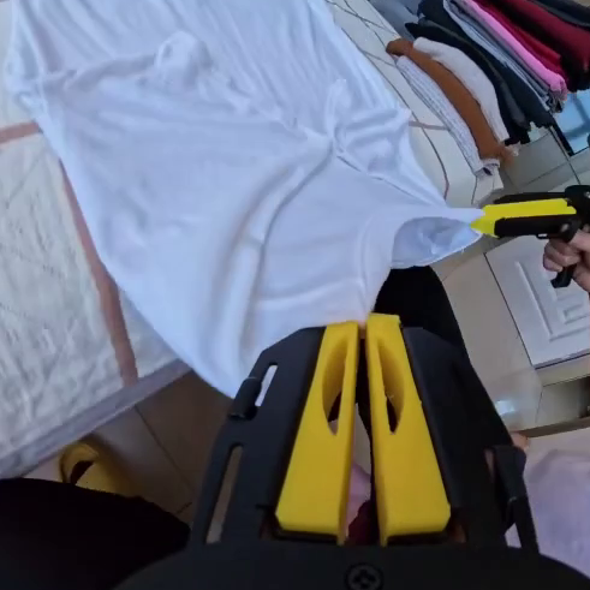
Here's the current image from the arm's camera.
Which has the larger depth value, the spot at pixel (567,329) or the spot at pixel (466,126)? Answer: The spot at pixel (567,329) is deeper.
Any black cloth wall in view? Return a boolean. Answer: false
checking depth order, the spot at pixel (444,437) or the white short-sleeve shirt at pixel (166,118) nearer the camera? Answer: That would be the spot at pixel (444,437).
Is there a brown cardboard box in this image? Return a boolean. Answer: false
